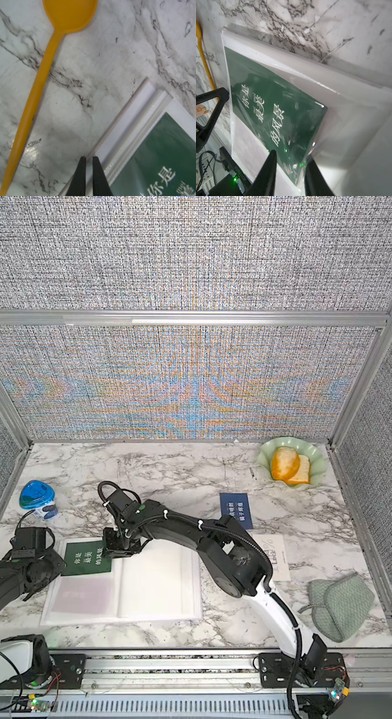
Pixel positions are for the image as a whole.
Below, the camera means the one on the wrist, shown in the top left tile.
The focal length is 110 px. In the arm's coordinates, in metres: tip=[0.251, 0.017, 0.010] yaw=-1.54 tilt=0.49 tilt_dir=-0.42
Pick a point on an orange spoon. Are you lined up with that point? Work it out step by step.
Orange spoon: at (37, 84)
Going straight down, the gripper lands at: (87, 160)
Error right in the picture ≈ -0.038 m
Error up in the picture ≈ 0.061 m
Picture right, in the arm's axes = (cos(yaw), sin(yaw)) = (cos(-1.54), sin(-1.54)) = (0.031, -1.000)
Picture up, in the arm's axes = (-sin(yaw), cos(yaw)) = (1.000, 0.031)
Move = error right × picture right + error up × picture up = -0.038 × (0.031, -1.000) + 0.061 × (1.000, 0.031) = (0.060, 0.040) m
New position = tip + move = (0.251, 0.017) + (0.060, 0.040) = (0.311, 0.057) m
Length of the move = √(0.060² + 0.040²) = 0.072 m
Lined up (within 0.02 m)? 0.072 ≥ 0.02, so no
